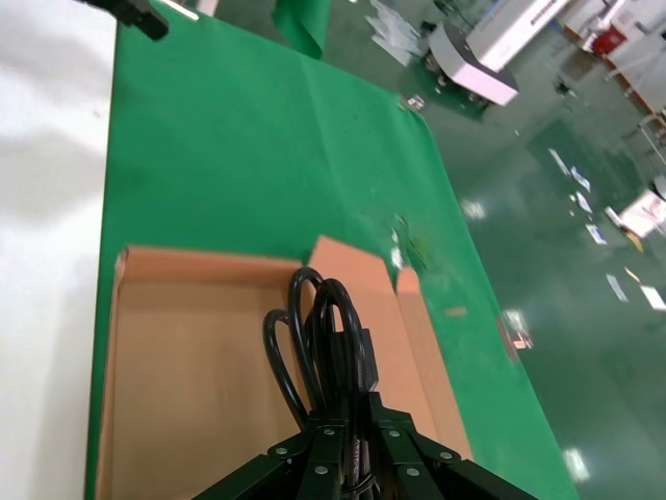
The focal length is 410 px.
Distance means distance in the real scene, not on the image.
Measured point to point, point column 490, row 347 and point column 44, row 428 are five hundred fifty-six millimetres apart.
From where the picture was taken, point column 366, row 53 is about two thousand five hundred eighty-three millimetres away.
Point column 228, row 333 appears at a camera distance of four hundred twelve millimetres.
